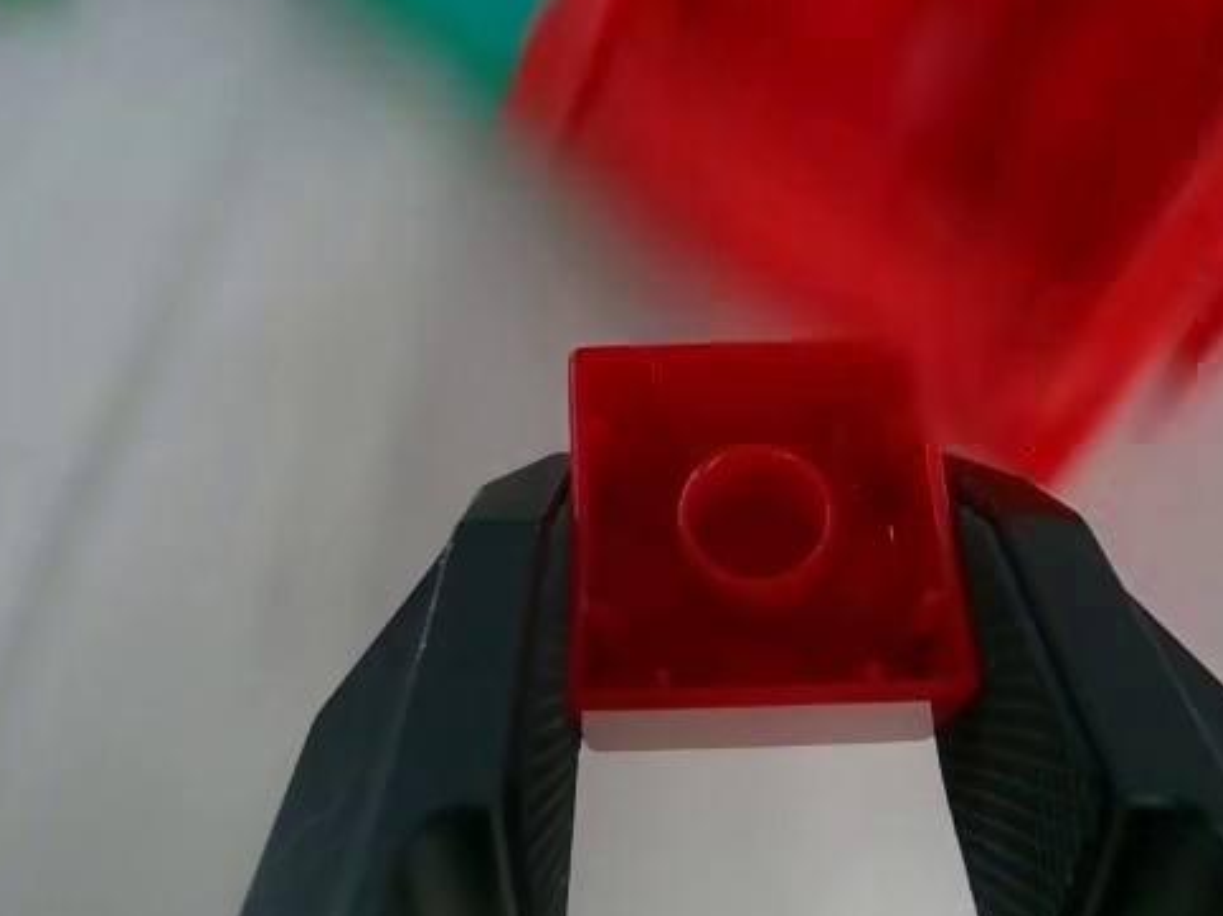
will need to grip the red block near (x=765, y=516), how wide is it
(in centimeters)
3 centimeters
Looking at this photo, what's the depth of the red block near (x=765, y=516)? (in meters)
0.08 meters
